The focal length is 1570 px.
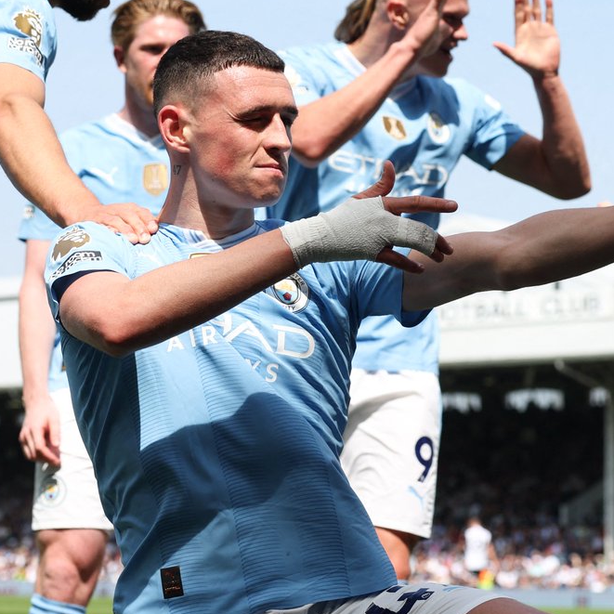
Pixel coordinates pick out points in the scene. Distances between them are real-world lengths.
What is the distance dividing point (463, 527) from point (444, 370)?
15.2ft

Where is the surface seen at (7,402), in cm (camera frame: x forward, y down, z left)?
(5430, 324, 1020)

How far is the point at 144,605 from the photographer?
3.11 metres

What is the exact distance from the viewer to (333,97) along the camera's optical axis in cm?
460

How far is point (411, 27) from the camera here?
495cm

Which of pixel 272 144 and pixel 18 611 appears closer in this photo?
pixel 272 144

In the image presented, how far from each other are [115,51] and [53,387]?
1.31 m

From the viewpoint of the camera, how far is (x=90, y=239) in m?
3.08

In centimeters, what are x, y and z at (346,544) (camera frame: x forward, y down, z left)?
(312, 47, -8)

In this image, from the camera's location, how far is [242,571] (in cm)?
305

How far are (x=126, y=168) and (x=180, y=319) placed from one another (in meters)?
3.14

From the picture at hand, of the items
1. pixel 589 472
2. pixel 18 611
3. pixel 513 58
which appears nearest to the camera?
pixel 513 58

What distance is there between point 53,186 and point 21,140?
17cm

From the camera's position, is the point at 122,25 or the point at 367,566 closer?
the point at 367,566

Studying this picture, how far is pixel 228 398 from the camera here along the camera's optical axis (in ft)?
10.3

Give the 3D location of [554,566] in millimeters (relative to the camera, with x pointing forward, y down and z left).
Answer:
(36392, 5949, -5684)

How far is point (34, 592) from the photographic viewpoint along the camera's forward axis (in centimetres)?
519

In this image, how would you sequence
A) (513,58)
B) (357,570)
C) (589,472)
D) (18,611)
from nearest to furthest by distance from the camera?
(357,570) → (513,58) → (18,611) → (589,472)

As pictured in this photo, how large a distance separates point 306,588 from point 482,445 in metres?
44.9

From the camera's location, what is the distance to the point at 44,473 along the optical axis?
5.50 metres

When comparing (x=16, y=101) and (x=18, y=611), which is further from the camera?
(x=18, y=611)

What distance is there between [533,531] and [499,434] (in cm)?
665

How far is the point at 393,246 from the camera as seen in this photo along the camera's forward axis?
115 inches
